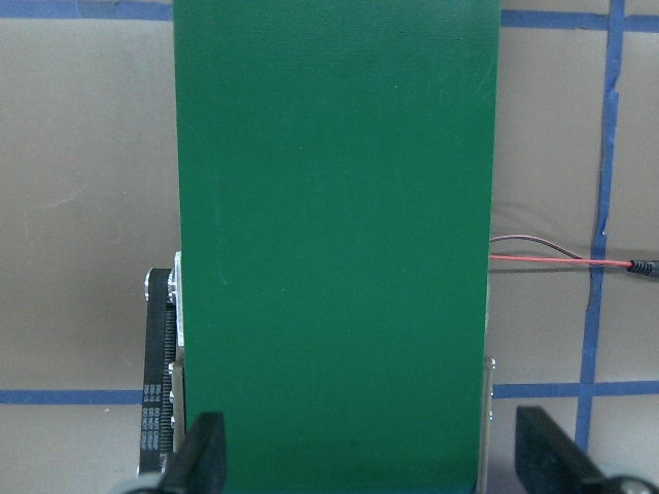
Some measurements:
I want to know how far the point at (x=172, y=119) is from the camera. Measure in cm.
28.9 centimeters.

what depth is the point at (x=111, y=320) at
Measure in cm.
30.4 centimeters.

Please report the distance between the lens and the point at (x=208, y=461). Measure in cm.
12.7 centimeters.

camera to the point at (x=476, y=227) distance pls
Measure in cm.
22.9 centimeters.

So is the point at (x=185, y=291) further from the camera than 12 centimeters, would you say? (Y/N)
Y.

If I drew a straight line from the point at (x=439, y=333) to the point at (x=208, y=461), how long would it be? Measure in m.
0.139 meters.

